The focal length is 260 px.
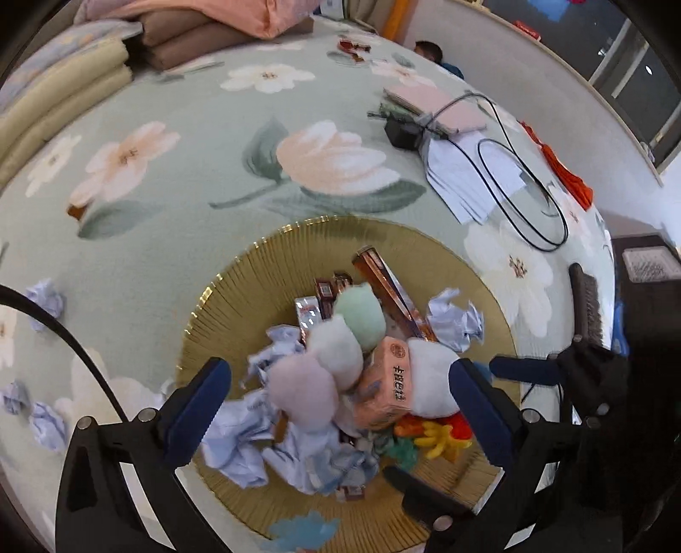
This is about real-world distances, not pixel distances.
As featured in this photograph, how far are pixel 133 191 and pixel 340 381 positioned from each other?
0.354 m

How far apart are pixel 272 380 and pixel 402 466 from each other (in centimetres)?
12.5

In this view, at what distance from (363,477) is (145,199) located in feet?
1.250

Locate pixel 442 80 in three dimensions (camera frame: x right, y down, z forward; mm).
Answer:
(348, -678, 622)

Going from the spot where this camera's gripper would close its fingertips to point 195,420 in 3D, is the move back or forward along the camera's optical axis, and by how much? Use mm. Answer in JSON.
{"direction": "back", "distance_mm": 56}

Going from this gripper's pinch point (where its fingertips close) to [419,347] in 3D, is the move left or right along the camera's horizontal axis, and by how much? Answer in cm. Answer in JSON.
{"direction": "right", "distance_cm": 5.9}

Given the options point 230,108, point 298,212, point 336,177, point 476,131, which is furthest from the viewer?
point 476,131

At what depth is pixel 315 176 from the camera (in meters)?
0.316

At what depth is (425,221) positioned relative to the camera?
318 millimetres

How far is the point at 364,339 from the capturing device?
7.37 inches

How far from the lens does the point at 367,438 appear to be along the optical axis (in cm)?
16.5

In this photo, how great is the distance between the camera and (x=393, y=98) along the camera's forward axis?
43.6 cm

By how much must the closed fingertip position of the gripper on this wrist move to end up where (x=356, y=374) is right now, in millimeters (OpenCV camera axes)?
(13, 27, 42)

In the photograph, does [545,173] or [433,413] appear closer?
[433,413]

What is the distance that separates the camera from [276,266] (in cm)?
20.1

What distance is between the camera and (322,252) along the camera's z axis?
0.219 meters

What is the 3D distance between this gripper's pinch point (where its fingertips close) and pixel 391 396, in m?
0.053

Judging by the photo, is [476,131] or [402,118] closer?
[402,118]

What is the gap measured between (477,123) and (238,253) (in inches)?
24.07

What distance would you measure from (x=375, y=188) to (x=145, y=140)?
39.5cm

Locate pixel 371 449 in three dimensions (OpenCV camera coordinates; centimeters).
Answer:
(2.5, 11.9, 16.2)

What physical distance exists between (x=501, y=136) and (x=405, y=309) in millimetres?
639

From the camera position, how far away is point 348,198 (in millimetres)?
309

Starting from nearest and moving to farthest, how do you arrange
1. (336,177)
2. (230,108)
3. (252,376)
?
1. (252,376)
2. (336,177)
3. (230,108)

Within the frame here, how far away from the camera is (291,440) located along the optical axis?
149 mm

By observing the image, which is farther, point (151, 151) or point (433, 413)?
point (151, 151)

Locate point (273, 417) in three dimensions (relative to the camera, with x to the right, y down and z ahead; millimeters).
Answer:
(-43, 89, 155)
